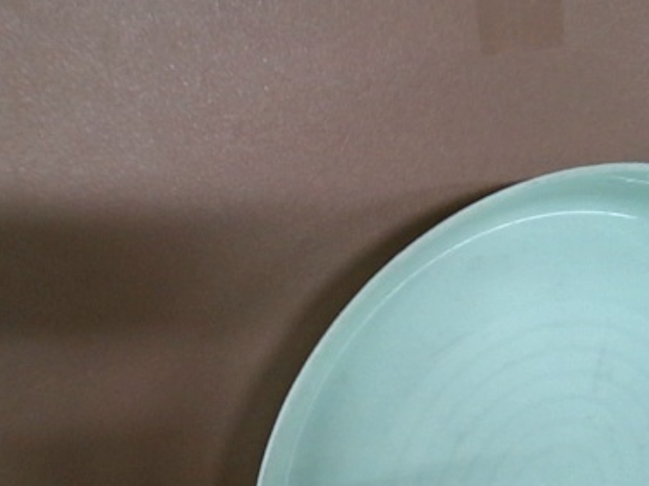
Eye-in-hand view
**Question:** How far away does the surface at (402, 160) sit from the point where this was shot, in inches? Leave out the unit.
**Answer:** 6.2

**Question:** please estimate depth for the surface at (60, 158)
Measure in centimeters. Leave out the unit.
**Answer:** 13.4

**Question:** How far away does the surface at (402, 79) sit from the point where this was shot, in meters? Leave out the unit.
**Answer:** 0.154

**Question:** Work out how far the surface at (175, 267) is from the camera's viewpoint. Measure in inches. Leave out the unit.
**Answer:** 5.7

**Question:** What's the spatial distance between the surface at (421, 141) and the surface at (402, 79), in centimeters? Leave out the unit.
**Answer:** 1.4

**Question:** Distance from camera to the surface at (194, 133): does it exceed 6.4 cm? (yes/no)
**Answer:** yes

